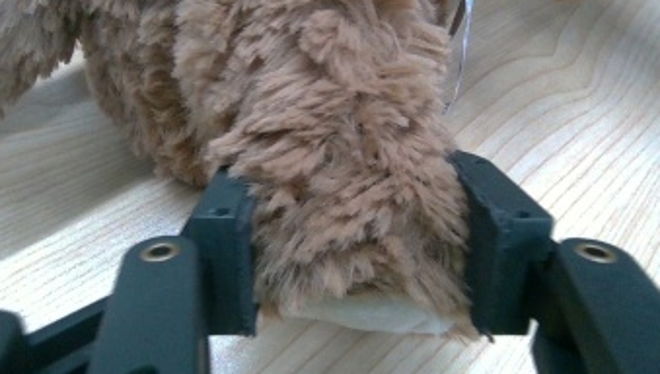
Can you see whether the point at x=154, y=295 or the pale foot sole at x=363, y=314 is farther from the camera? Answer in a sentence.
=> Seen from the camera, of the point at x=154, y=295 and the pale foot sole at x=363, y=314 the further one is the pale foot sole at x=363, y=314.
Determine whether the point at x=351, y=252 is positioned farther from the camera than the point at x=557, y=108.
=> No.
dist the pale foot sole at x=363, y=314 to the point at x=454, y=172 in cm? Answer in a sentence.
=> From the pale foot sole at x=363, y=314 to the point at x=454, y=172 it is 3.7 cm.
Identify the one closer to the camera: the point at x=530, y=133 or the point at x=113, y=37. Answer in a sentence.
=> Comparing the point at x=530, y=133 with the point at x=113, y=37, the nearer to the camera is the point at x=113, y=37.
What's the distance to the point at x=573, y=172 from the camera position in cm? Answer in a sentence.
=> The distance from the camera to the point at x=573, y=172 is 19.2 cm.
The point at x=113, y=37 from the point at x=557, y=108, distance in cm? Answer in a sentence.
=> From the point at x=113, y=37 to the point at x=557, y=108 it is 19.9 cm.
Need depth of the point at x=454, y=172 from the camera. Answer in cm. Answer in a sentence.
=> The z-distance from the camera to the point at x=454, y=172 is 9.3 cm.
